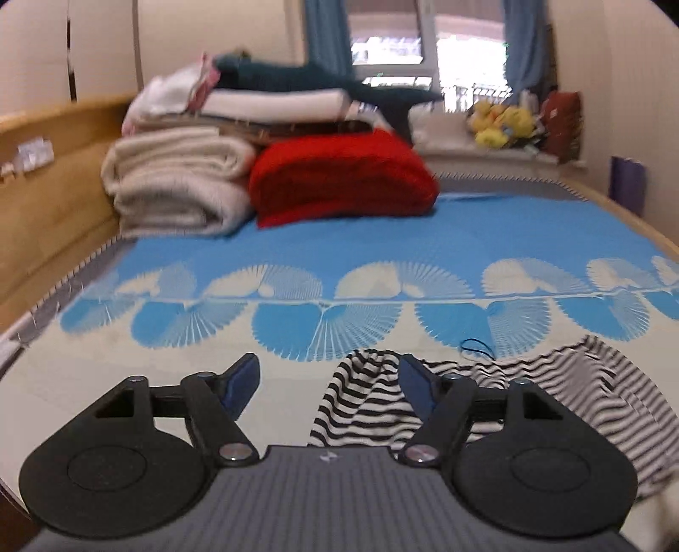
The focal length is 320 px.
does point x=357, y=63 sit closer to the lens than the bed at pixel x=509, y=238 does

Nope

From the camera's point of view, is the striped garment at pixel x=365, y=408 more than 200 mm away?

Yep

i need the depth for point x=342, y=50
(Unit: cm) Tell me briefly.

Seen from the camera, point x=342, y=50 lies at a depth of 152.7 cm.

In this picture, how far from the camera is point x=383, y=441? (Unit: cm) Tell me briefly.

In camera coordinates, point x=383, y=441 has a depth of 31.8 cm.

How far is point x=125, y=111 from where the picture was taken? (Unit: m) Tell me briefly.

Looking through the camera, point x=125, y=111 is about 1.027 m away.

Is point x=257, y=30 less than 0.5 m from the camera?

Nope

